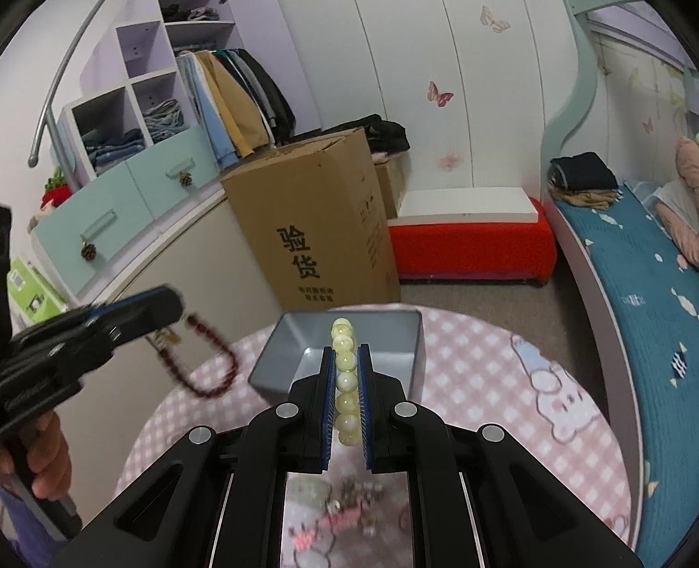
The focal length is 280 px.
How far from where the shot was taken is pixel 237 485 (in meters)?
0.048

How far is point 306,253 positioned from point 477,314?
808 millimetres

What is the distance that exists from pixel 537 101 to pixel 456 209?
0.729 m

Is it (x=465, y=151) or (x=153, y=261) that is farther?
(x=465, y=151)

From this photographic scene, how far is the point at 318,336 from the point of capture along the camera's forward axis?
30.8cm

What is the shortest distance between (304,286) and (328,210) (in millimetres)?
376

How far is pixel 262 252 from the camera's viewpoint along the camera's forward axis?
3.443 ft

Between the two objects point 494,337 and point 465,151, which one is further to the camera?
point 465,151

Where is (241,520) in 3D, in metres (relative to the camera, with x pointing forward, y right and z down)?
(0.038, -0.022, 0.048)

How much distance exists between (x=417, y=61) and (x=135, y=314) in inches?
56.55

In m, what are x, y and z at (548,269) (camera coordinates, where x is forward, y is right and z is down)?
(1.082, 0.943, -0.075)

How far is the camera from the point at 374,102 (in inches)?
46.60

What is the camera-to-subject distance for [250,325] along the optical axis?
108.2 centimetres

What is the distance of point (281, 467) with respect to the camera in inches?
2.42

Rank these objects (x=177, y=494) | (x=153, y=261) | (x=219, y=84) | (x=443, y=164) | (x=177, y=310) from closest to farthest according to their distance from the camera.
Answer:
(x=177, y=494), (x=177, y=310), (x=153, y=261), (x=219, y=84), (x=443, y=164)

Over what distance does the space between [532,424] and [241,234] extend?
1.063 metres

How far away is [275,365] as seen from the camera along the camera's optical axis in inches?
10.66

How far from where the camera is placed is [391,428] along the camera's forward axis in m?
0.073

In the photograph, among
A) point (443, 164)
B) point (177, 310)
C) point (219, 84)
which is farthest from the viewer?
point (443, 164)

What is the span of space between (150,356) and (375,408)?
0.836 metres

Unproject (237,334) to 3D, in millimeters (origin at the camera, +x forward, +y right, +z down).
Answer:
(1011, -433, 196)

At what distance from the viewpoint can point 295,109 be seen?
48.42 inches

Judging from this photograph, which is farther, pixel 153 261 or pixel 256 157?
pixel 256 157
